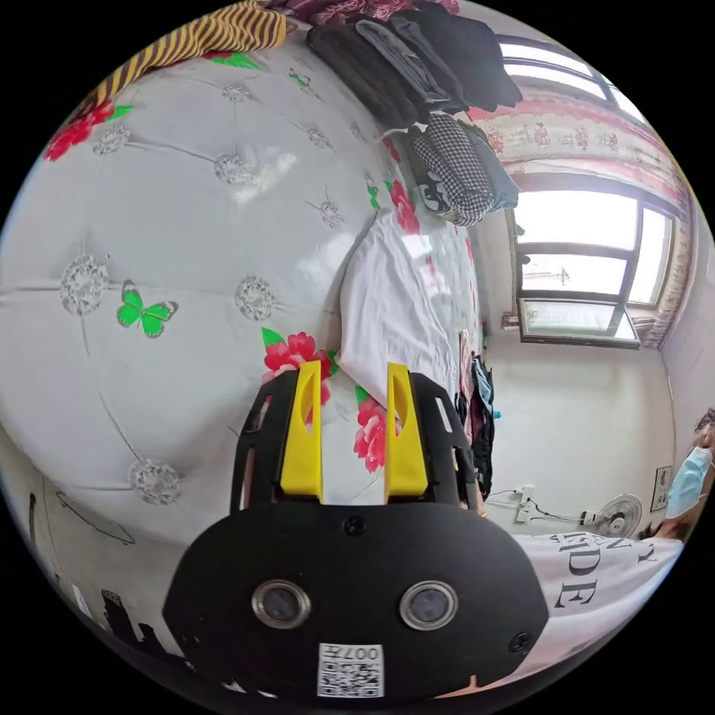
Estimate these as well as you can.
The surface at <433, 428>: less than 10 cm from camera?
Yep
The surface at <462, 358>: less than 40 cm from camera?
Nope
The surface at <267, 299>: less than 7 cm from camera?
Nope
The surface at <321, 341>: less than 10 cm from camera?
Nope
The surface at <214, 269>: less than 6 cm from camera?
Nope
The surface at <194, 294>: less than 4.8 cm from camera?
Nope
